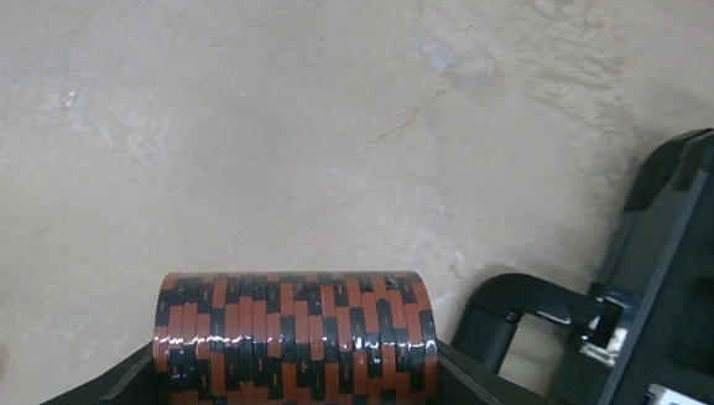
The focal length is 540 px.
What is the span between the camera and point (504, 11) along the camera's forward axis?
0.29 metres

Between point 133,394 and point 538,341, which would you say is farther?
point 538,341

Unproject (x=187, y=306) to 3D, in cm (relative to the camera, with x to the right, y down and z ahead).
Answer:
(-4.0, 2.5, 12.4)

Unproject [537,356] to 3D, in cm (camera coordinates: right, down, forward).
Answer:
(9.5, 8.2, 29.3)

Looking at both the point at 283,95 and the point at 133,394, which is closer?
the point at 133,394

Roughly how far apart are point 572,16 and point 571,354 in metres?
0.18

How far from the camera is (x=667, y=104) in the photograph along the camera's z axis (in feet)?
1.00

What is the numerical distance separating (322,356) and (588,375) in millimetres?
191

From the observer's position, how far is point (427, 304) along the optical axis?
0.430 ft

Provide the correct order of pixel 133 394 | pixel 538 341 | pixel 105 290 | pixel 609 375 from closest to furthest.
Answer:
1. pixel 133 394
2. pixel 609 375
3. pixel 105 290
4. pixel 538 341

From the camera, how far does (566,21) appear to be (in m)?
0.30

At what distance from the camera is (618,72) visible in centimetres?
30.2

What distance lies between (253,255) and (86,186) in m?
0.10

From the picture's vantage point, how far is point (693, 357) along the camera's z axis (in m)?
0.27

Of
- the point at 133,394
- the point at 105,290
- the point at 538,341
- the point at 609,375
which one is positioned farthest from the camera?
the point at 538,341

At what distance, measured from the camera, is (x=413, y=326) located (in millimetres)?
126

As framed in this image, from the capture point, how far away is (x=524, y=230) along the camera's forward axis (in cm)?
29.9

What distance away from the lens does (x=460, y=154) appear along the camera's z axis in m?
0.29

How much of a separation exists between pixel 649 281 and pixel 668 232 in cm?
2.4

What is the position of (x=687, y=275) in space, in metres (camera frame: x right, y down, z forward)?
(0.147, 0.033, 0.253)

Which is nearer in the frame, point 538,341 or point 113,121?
point 113,121

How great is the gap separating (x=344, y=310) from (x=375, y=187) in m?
0.17

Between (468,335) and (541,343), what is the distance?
0.04m
